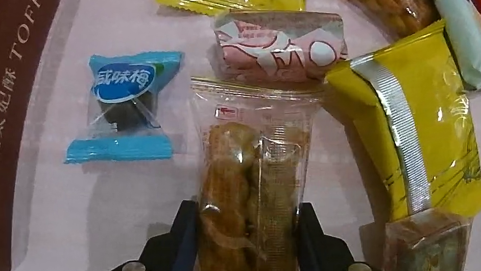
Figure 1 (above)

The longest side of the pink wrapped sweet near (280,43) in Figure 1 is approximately 47 millimeters.
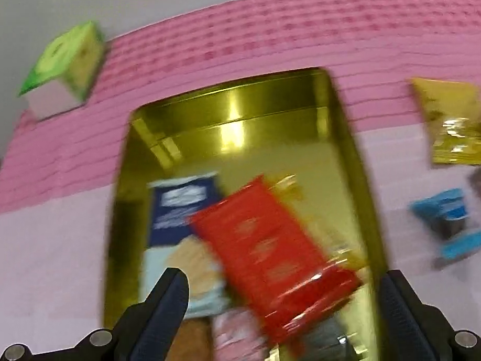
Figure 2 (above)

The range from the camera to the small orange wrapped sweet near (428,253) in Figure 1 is 94 millimeters.
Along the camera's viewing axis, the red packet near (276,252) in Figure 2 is 184 millimeters out.
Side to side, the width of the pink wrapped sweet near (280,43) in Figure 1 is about 27 millimeters.
